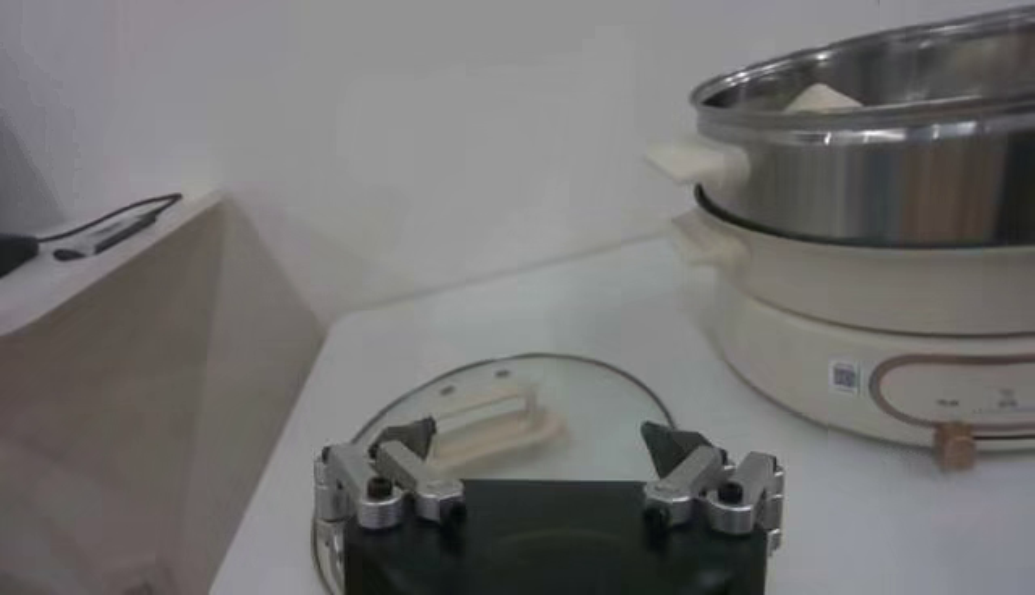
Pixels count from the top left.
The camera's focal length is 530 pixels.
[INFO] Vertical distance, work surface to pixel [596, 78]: 213 millimetres
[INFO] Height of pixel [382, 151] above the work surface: 190 millimetres
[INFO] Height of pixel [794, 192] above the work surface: 175 millimetres
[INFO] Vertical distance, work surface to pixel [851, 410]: 28 millimetres
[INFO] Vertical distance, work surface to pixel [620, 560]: 195 millimetres
